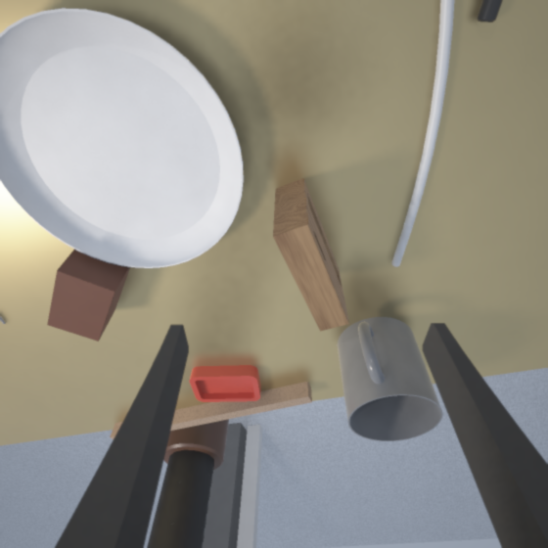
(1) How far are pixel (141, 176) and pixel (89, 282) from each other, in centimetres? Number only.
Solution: 9.0
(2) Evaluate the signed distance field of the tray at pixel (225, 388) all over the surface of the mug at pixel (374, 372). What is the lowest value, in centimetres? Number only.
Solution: 9.3
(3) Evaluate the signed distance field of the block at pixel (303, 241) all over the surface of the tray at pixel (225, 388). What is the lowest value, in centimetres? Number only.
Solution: 14.4
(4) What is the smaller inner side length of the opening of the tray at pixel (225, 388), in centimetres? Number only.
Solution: 3.9
